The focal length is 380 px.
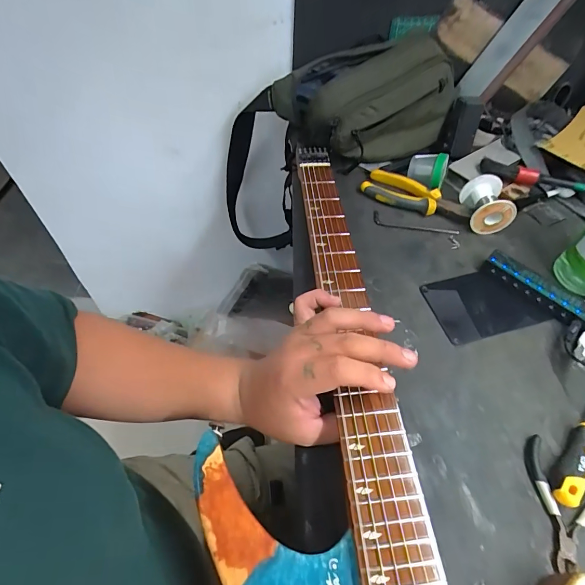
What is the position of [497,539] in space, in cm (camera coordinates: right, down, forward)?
(16.5, 19.8, 30.2)

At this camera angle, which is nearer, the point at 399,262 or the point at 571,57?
the point at 399,262

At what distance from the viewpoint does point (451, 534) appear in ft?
0.998

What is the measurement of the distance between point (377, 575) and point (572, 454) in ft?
0.681

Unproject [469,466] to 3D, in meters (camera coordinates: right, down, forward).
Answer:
(0.157, 0.154, 0.335)

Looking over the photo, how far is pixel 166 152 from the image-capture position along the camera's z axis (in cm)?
78.2

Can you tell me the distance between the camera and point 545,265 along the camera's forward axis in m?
0.481

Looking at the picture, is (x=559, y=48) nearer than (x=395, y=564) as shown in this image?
No

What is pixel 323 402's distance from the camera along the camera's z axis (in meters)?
0.336

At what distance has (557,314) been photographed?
0.420m

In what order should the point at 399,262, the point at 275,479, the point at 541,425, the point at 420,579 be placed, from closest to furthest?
the point at 420,579, the point at 541,425, the point at 399,262, the point at 275,479

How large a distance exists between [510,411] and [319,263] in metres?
0.237

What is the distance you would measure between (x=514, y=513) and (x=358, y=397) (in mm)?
160

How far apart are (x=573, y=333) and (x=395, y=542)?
0.298 m

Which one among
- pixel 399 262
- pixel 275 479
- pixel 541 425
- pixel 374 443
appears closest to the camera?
pixel 374 443

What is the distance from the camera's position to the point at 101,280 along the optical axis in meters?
1.067

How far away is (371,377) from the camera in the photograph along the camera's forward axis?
11.15 inches

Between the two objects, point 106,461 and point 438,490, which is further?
point 438,490

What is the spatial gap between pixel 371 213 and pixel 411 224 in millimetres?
56

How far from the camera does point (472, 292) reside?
442 millimetres

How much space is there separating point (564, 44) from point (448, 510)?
0.660m

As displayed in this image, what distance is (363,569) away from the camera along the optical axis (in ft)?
0.808

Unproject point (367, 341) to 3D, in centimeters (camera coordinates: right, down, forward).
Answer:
(6.0, 3.9, 30.0)
